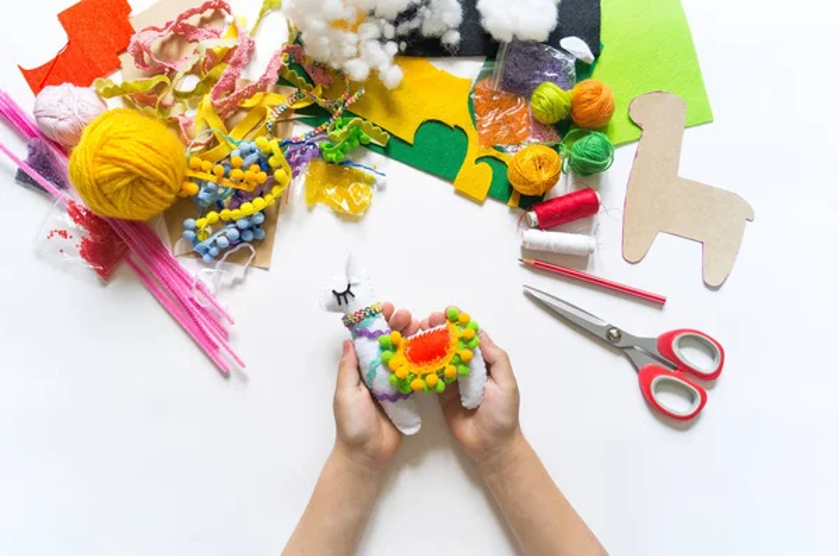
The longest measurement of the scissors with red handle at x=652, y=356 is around 20 cm.
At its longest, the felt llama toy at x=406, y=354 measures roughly 17 cm.
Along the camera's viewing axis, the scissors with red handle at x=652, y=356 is 80 cm out.
